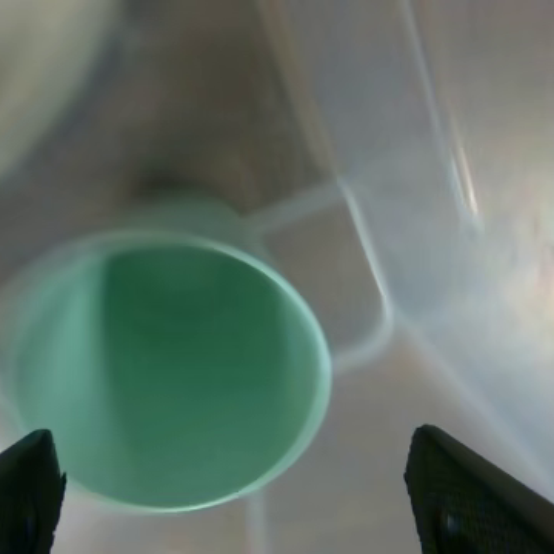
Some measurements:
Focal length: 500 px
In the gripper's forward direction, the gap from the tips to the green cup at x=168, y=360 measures 0.089 metres.
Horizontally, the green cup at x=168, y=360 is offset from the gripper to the left.
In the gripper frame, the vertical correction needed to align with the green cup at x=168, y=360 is 0.042 metres down.
